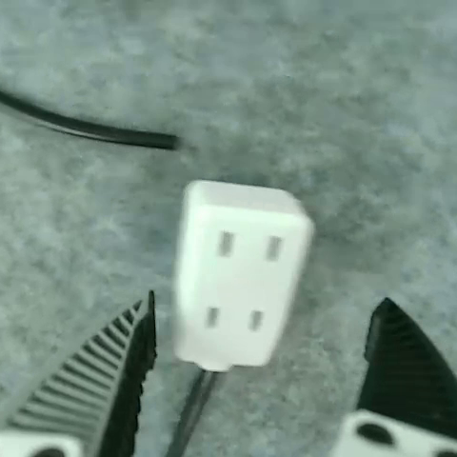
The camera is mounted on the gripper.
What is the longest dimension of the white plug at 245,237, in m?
0.051 m
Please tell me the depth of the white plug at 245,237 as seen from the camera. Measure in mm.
106 mm
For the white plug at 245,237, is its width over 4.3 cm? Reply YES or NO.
NO
